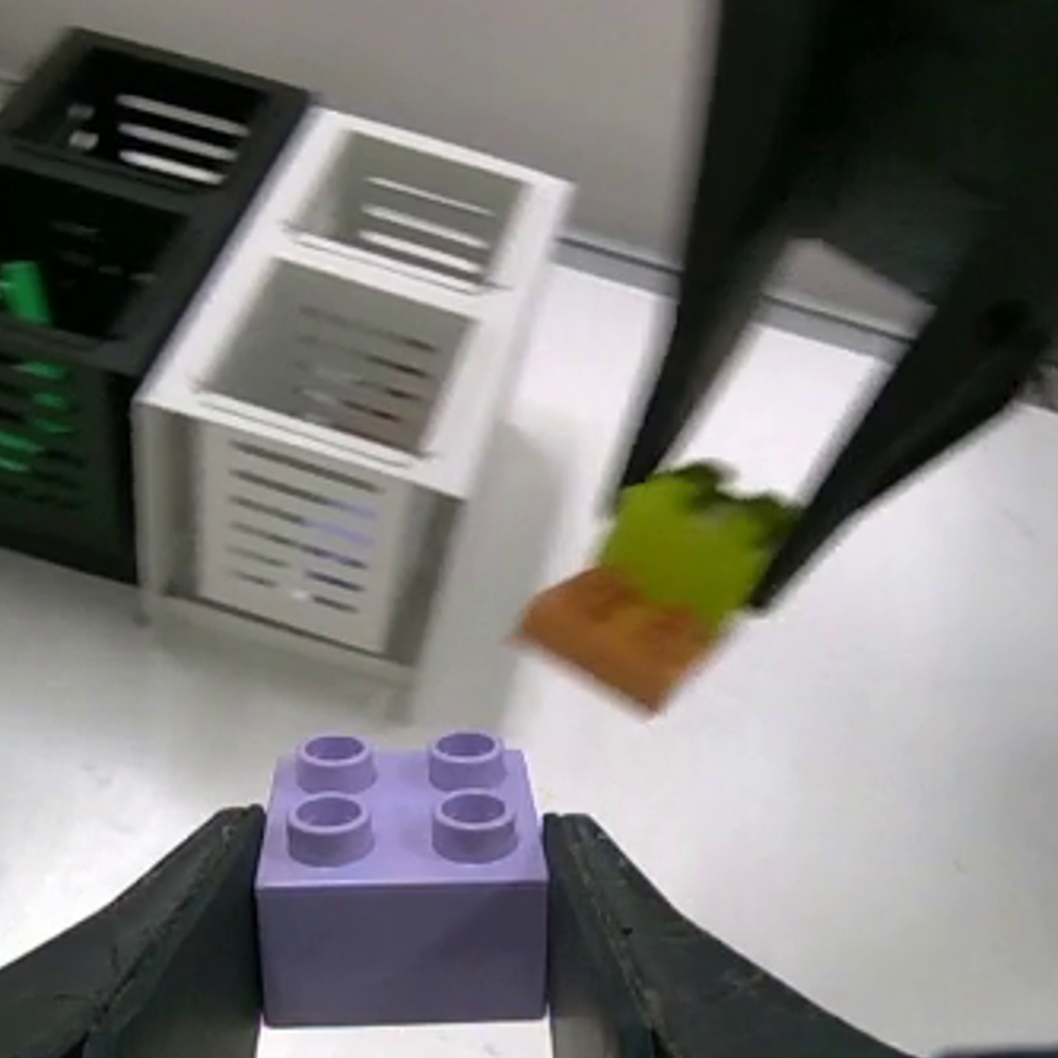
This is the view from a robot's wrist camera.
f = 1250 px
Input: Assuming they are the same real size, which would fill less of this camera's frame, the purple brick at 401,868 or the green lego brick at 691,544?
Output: the green lego brick
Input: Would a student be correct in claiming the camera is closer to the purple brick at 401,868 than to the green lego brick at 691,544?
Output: yes
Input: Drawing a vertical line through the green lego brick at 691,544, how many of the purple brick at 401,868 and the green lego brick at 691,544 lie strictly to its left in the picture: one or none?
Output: one
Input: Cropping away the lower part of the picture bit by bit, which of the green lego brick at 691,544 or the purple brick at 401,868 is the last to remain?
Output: the green lego brick
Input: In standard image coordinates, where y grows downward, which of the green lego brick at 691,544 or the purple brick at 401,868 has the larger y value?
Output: the purple brick
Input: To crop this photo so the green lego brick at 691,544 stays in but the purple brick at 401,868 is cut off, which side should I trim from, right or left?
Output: left
